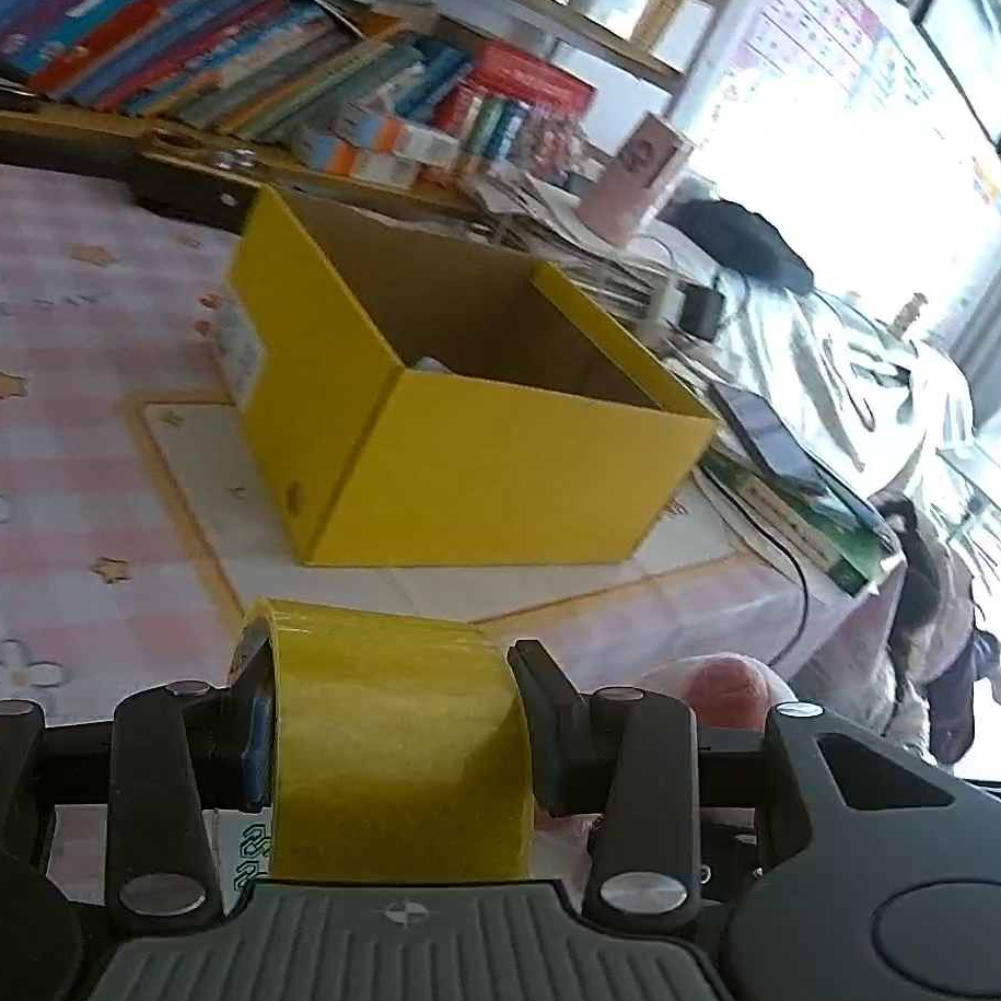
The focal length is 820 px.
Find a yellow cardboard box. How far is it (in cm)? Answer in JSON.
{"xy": [555, 439], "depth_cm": 41.3}
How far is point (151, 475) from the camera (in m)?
0.409
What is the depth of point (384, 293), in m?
0.573
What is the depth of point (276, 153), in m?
0.877
